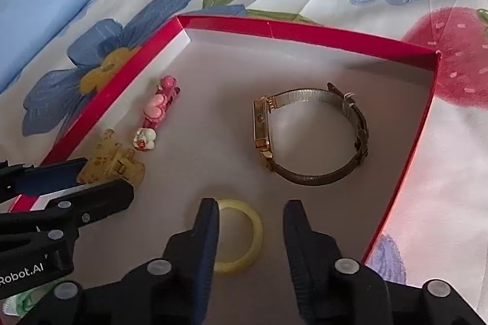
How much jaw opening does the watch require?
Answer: 58 millimeters or so.
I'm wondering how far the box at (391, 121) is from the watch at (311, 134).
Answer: About 44 millimeters, straight-line.
